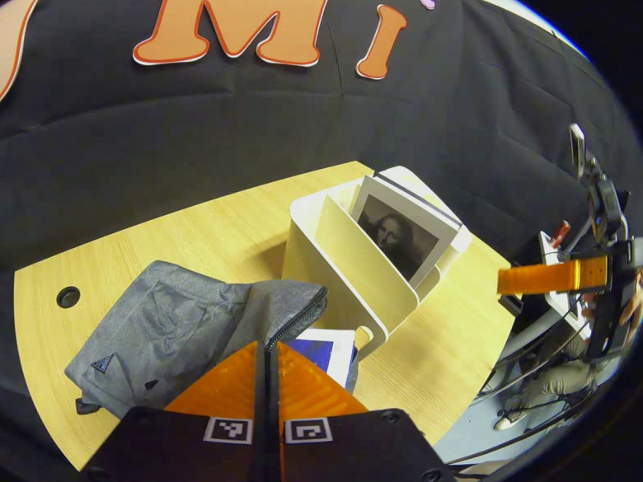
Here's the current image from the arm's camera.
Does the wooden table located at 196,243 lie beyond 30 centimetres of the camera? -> yep
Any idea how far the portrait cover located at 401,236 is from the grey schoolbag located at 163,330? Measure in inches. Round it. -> 16 inches
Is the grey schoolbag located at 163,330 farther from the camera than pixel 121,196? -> nope
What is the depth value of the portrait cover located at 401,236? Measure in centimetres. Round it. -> 41 centimetres
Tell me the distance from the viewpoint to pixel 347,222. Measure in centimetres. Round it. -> 43 centimetres
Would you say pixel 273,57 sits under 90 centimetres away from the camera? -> yep
